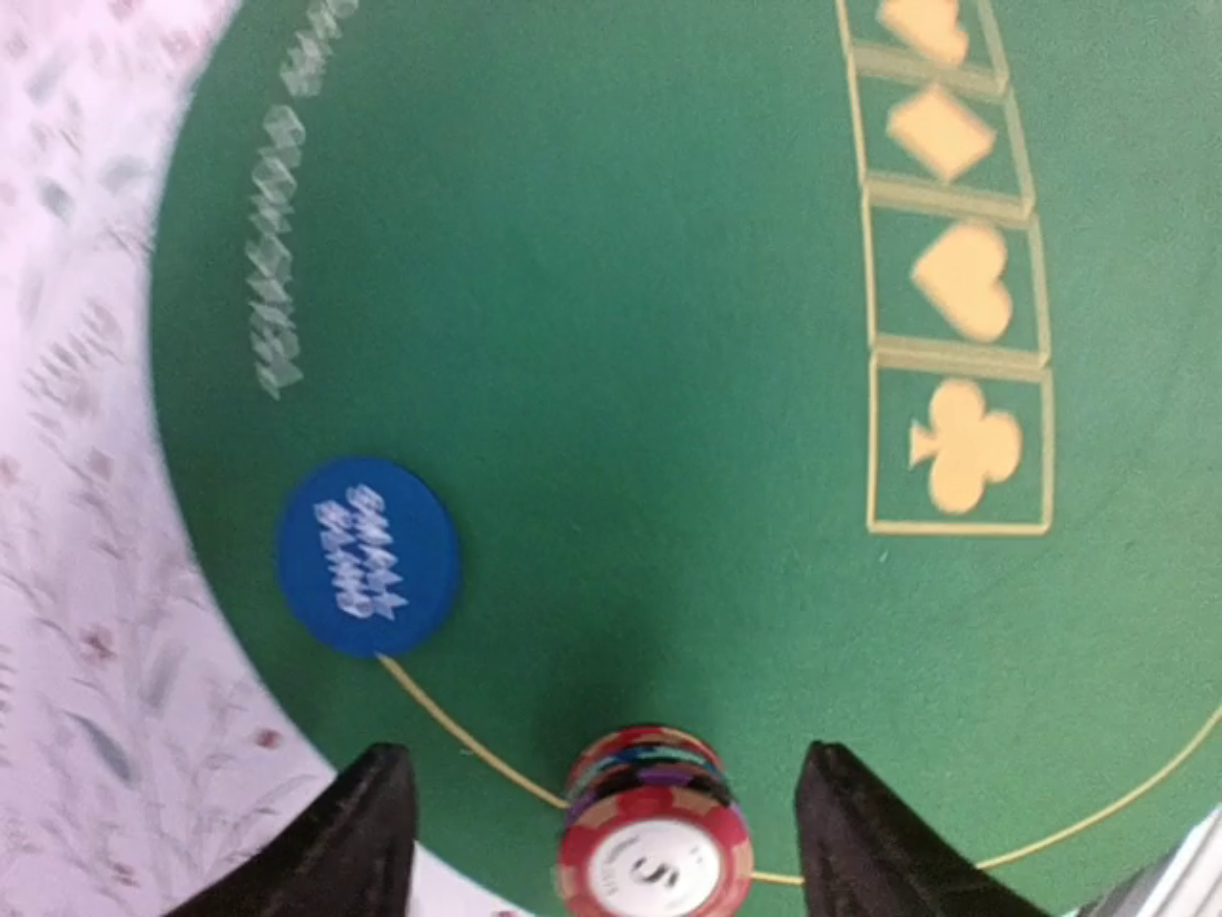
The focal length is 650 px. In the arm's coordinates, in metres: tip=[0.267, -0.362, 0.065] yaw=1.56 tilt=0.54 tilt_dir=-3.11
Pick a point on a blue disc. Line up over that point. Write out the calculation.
Blue disc: at (367, 553)
Going straight down, the gripper lands at: (613, 690)
Error right in the image ≈ -0.059 m
Error up in the image ≈ 0.032 m
Image right, in the arm's axes = (cos(yaw), sin(yaw)) = (cos(1.56), sin(1.56)) = (0.011, 1.000)
Image up, in the arm's axes = (-sin(yaw), cos(yaw)) = (-1.000, 0.011)
Move = error right × image right + error up × image up = -0.059 × (0.011, 1.000) + 0.032 × (-1.000, 0.011) = (-0.033, -0.059) m
Target = tip + move = (0.267, -0.362) + (-0.033, -0.059) = (0.234, -0.421) m
Distance to move = √((-0.033)² + (-0.059)²) = 0.068 m
Lined up before moving (within 0.02 m)? 0.068 ≥ 0.02, so no
